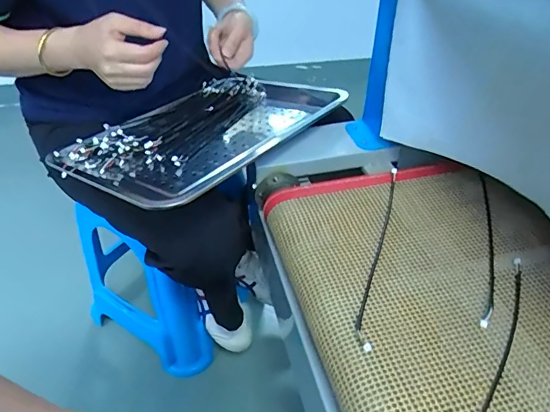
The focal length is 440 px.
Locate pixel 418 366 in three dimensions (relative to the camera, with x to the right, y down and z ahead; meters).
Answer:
(0.126, 0.141, 0.386)

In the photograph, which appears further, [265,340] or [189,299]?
[265,340]

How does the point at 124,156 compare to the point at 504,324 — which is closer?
the point at 504,324

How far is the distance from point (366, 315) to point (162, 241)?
32.8 centimetres

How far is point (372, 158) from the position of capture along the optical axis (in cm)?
62.9

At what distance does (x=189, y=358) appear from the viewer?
100.6 centimetres

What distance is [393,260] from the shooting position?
483mm

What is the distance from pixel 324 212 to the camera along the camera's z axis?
21.42 inches

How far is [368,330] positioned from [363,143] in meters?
0.314

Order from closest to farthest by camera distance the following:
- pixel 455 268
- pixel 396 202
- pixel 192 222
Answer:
pixel 455 268 → pixel 396 202 → pixel 192 222

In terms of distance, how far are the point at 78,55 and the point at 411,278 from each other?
523 mm

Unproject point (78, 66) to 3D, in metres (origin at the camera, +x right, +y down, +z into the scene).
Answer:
(-0.280, -0.200, 0.626)

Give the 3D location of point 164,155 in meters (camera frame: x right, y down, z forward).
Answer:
(-0.160, -0.073, 0.632)

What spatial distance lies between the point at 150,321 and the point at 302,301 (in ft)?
1.974

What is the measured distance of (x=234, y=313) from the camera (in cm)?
79.3

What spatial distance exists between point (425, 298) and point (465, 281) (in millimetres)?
53

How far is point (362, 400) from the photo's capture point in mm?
371

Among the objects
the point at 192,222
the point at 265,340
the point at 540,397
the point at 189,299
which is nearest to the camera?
the point at 540,397

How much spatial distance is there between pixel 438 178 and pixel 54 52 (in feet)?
1.857

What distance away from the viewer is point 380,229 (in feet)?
1.697

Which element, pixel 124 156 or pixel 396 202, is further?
pixel 124 156

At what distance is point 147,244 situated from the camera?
2.170 feet

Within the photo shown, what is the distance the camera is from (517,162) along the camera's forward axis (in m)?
0.514
